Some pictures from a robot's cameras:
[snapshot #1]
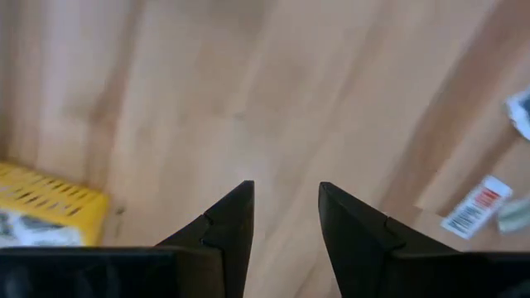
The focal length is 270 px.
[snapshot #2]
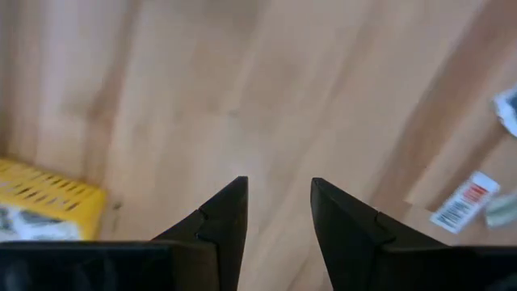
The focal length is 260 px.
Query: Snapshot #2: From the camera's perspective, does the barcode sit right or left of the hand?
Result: Right.
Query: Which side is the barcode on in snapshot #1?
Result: Right.
